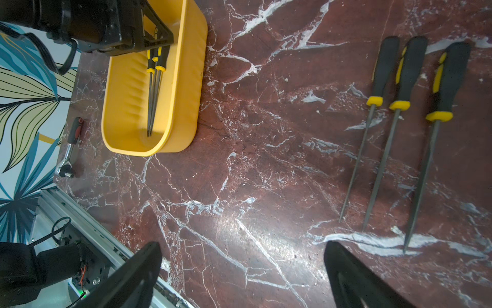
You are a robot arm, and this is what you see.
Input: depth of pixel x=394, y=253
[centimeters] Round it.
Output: 16
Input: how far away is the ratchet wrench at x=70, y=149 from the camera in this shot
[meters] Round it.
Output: 0.45
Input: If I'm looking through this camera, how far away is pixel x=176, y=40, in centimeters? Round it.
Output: 32
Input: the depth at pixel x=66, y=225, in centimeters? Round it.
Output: 41
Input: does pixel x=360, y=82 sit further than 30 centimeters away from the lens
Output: no
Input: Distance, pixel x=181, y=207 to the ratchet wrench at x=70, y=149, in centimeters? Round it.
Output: 40
